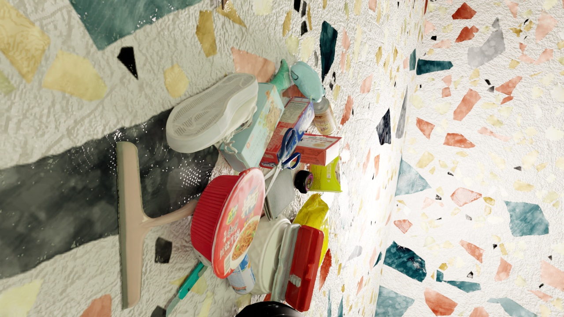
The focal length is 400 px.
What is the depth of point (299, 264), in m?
0.915
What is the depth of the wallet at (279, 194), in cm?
95.5
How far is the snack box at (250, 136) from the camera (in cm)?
79.2
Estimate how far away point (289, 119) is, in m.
0.902
